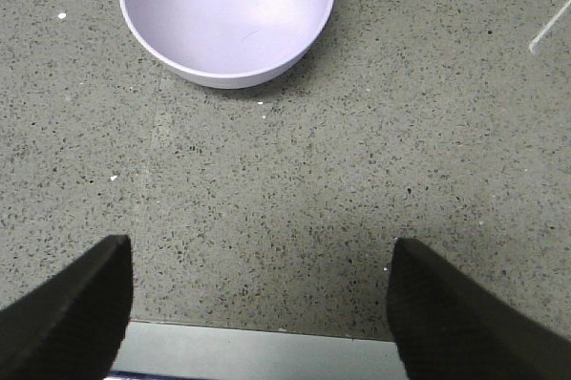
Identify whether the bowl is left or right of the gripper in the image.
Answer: Left
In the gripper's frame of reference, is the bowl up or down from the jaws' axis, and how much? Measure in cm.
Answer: Up by 4.7 centimetres
